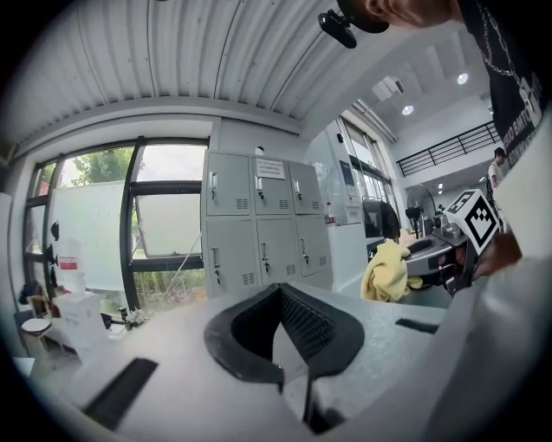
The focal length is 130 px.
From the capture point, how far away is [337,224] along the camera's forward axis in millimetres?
1151

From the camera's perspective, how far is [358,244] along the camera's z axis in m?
1.144

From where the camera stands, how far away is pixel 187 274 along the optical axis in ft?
4.174

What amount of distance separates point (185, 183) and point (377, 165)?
565.0 cm

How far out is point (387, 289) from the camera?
133 mm

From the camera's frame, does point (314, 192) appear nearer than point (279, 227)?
No

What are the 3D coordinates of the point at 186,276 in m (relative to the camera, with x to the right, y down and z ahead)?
(-1.023, 0.633, 1.272)

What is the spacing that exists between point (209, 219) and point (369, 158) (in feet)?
16.676

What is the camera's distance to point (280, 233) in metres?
0.868

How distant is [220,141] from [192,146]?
0.546m

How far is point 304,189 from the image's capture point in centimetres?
102.2

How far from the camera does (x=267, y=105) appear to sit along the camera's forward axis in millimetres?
1425

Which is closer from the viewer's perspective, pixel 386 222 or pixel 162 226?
pixel 162 226

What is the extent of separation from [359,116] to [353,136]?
1024mm

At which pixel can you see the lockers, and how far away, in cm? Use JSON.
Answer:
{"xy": [261, 225], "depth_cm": 82.0}

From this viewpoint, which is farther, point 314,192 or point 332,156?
point 332,156

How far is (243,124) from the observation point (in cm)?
142.5

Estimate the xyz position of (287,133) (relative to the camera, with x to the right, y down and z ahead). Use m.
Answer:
(0.163, -1.272, 1.698)
